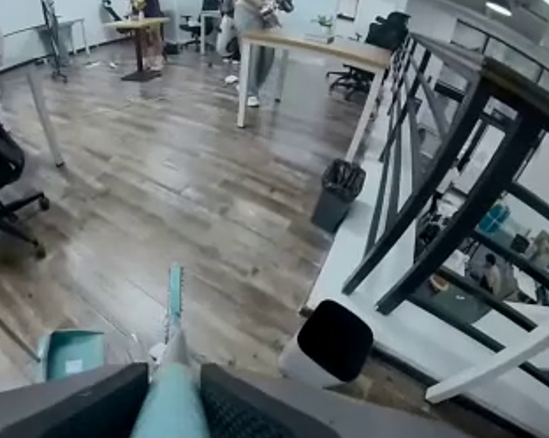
* **dustpan in view:** Yes.
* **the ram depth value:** No ram in this image.
